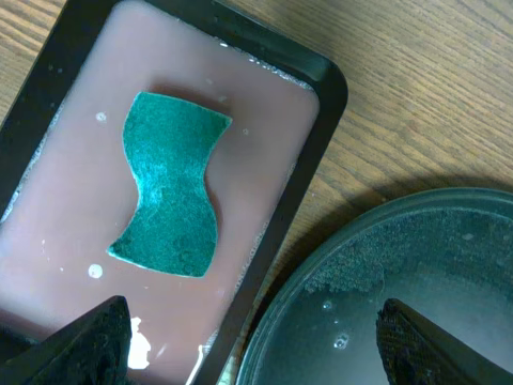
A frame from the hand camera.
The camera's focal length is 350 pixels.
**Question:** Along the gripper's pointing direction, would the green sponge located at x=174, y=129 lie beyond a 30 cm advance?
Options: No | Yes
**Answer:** No

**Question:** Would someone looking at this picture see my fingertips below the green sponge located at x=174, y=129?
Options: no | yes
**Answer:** yes

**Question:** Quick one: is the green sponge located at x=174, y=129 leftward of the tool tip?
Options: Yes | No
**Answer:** Yes

